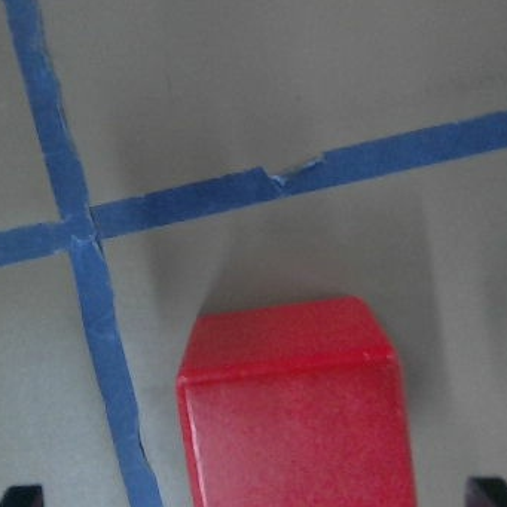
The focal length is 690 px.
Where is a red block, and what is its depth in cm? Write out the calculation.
Position in the image: (290, 396)
Edges: (185, 451), (407, 422)
Size in the image = √((407 - 185)² + (451 - 422)²) = 224 px
Real size ≈ 4.9 cm
Distance from the camera = focal length · real size / size in the image = 690 · 4.9 / 224 = 15.1 cm
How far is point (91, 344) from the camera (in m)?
0.201
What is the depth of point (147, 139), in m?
0.190
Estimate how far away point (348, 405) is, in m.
0.149
